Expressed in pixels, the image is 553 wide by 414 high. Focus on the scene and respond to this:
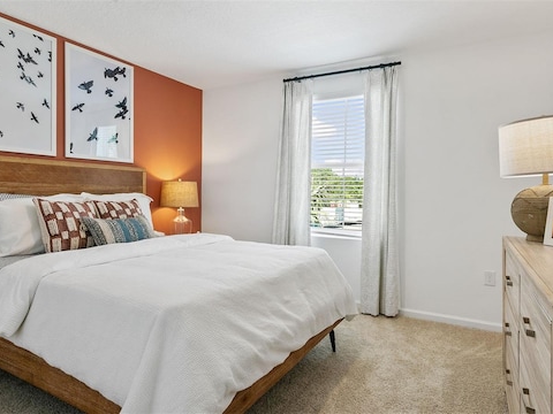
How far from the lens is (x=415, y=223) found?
3217 mm

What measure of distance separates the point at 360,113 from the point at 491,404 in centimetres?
261

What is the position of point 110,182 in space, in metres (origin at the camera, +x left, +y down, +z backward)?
(1.54, -0.23, -3.36)

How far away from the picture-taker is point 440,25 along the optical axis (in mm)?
2674

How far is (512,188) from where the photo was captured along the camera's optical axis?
2825 mm

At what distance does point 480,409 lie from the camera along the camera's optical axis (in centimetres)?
183

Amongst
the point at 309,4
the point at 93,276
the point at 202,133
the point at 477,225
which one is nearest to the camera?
the point at 93,276

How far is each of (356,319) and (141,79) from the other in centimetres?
320

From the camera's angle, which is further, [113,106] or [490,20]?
[113,106]

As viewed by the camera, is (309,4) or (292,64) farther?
(292,64)

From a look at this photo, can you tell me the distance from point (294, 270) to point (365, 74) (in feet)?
7.41

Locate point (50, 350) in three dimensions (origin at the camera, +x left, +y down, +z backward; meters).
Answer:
(1.00, 0.63, -1.61)

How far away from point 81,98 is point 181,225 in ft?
5.00

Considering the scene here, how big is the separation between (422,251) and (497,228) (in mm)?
629

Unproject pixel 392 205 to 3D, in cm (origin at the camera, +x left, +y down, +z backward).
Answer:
(-106, -2, -322)

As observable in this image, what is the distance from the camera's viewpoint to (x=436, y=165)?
3.12 m

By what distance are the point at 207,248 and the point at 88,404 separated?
1193 mm

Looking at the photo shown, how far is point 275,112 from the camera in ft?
13.0

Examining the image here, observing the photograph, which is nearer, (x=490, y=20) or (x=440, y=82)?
(x=490, y=20)

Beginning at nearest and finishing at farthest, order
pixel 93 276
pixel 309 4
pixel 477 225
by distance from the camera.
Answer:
pixel 93 276
pixel 309 4
pixel 477 225

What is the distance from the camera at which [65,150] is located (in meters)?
3.08

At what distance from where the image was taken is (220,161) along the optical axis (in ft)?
14.3

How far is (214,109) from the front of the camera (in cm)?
440
